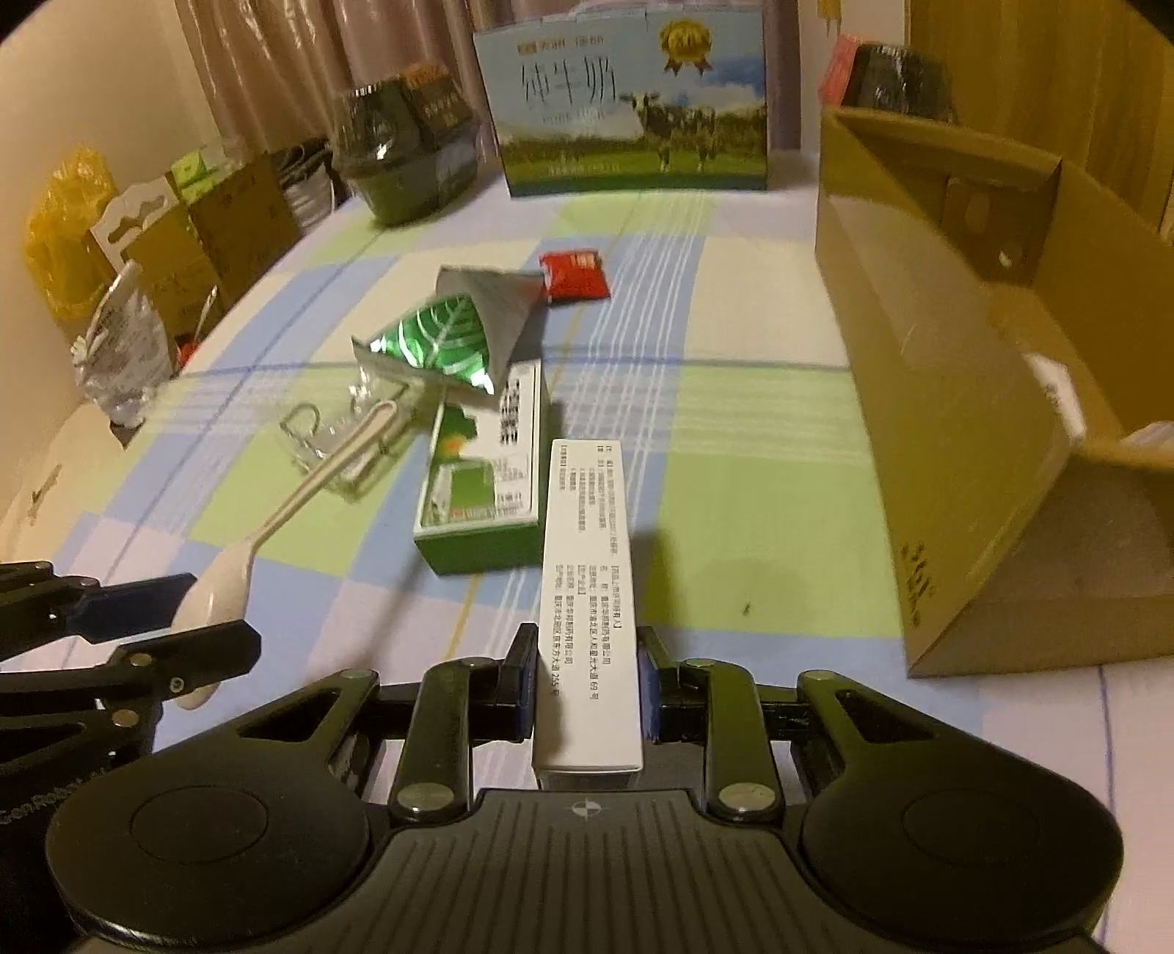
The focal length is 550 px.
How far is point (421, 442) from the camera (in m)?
0.31
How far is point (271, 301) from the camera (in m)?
0.48
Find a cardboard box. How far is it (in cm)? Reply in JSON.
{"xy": [588, 743], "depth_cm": 10.9}
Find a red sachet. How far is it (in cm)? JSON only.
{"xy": [572, 273], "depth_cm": 37.4}
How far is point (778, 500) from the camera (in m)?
0.25
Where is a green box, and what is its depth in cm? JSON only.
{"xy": [483, 494], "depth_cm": 23.4}
